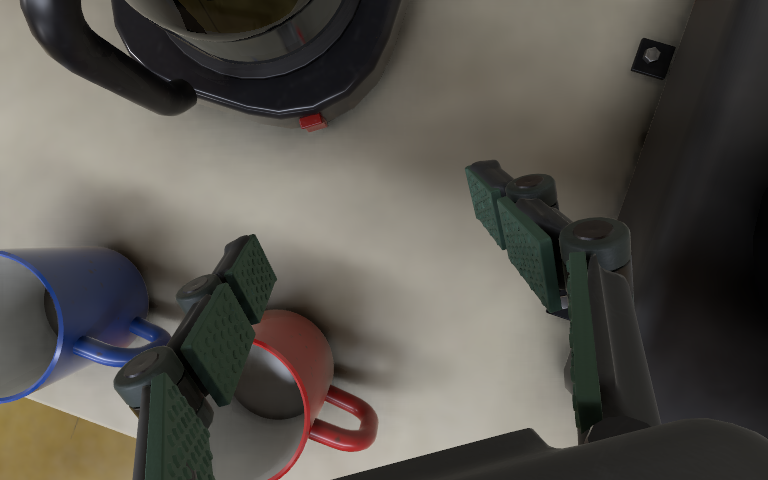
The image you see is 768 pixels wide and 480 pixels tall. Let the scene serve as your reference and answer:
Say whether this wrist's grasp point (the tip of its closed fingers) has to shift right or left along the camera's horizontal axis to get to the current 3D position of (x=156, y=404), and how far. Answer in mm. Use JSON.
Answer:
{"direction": "left", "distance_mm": 46}

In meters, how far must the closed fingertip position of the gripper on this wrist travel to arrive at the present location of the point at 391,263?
0.125

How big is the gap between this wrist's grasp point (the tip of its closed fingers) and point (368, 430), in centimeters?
12.8

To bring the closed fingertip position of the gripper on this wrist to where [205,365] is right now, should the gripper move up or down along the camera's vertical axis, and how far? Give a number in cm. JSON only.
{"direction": "down", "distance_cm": 3.5}

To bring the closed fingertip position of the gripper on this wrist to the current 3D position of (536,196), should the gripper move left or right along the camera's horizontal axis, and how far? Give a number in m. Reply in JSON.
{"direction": "right", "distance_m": 0.055}

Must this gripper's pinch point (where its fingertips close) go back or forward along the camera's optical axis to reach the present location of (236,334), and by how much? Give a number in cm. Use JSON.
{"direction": "back", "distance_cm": 2.7}

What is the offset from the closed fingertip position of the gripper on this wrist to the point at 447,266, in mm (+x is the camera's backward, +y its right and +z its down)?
(-120, 50, 18)

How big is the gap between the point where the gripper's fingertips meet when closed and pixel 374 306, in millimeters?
133

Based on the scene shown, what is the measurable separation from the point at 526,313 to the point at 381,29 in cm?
20.4

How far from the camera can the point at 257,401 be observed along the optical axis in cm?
29.7

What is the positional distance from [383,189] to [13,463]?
167.2 cm

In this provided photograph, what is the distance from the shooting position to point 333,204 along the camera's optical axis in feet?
0.967

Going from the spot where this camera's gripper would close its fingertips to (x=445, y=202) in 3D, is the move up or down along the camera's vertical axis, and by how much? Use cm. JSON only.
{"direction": "up", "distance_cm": 2.6}

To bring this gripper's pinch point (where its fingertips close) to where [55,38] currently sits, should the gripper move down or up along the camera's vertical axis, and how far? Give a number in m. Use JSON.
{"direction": "up", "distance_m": 0.069}

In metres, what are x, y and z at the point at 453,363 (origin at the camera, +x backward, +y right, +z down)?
(-0.293, 0.048, 0.085)

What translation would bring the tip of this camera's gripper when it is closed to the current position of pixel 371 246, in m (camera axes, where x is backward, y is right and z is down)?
(-0.124, -0.002, 0.004)

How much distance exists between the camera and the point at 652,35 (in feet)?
0.908

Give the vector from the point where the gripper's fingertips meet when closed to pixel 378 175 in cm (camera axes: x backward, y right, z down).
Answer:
(-12.2, 0.3, -4.5)

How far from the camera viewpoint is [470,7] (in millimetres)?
284

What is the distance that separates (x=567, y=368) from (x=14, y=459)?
1.715 m
